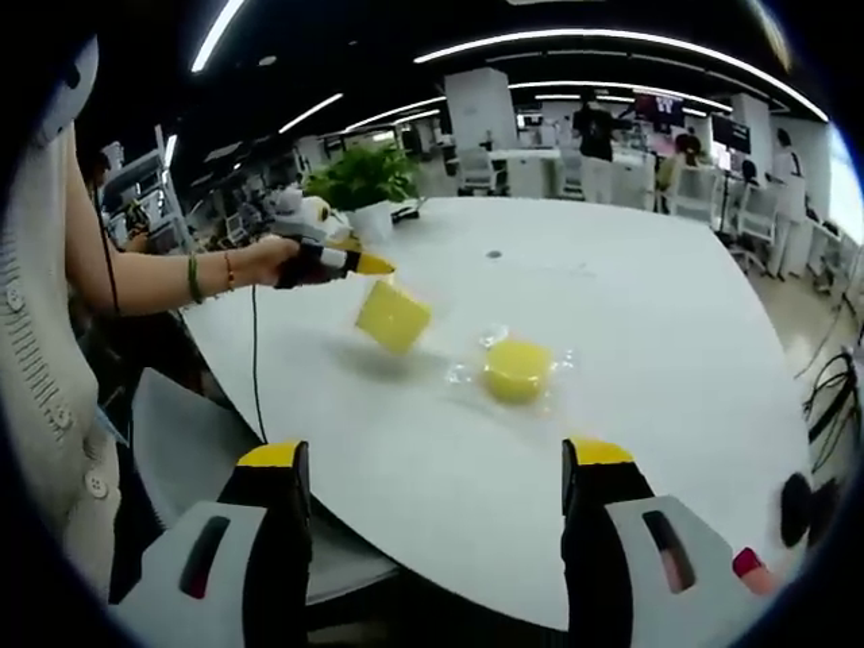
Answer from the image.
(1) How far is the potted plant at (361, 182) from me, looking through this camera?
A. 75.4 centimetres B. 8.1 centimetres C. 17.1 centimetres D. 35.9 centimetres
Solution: A
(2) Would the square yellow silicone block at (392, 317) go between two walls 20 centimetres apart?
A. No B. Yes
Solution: B
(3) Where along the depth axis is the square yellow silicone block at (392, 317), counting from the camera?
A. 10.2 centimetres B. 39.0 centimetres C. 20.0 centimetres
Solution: B
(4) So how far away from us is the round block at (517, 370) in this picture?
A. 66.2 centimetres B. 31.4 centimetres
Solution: B
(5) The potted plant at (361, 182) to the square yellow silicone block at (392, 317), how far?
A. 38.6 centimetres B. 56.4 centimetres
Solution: B
